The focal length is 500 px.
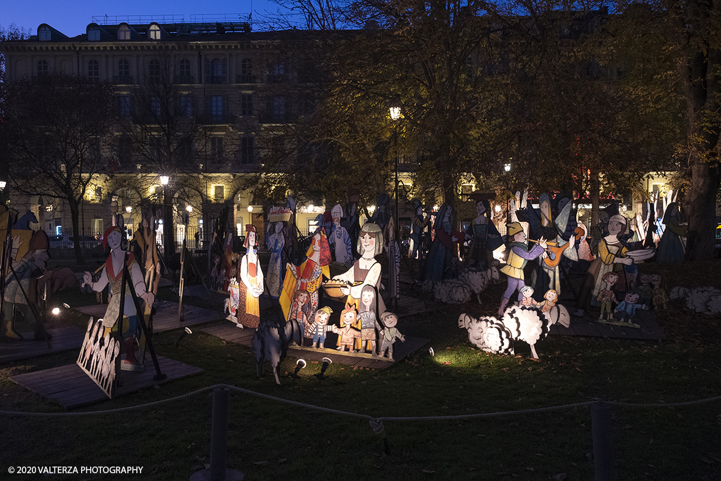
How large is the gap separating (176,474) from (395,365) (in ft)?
13.3

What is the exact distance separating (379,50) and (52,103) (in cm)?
1567

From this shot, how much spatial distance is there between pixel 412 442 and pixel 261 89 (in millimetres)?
20656

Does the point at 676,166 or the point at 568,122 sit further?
the point at 676,166

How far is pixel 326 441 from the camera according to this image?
17.0 ft

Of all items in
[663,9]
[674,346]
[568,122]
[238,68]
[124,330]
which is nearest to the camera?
[124,330]

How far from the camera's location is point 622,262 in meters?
9.61

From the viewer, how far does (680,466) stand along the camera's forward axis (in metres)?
4.64

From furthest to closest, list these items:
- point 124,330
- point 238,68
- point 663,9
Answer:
point 238,68 > point 663,9 > point 124,330

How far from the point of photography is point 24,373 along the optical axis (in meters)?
7.54

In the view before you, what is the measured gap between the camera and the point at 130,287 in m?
6.87

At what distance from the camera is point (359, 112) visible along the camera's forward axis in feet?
52.1

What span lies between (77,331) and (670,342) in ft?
37.4

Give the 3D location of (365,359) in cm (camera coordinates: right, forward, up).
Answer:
(8, 801, -190)

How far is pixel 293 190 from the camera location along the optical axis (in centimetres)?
2106

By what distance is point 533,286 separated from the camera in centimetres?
1020

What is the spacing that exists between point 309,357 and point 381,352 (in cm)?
118

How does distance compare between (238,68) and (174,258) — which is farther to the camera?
(238,68)

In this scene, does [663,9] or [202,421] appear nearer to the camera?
[202,421]

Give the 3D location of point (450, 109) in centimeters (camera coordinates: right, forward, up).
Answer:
(230, 1278, 336)

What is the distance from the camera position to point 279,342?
7.02 m

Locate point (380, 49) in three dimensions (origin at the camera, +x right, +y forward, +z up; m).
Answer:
(0.56, 14.23, 5.43)

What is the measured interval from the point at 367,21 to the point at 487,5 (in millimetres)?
3823
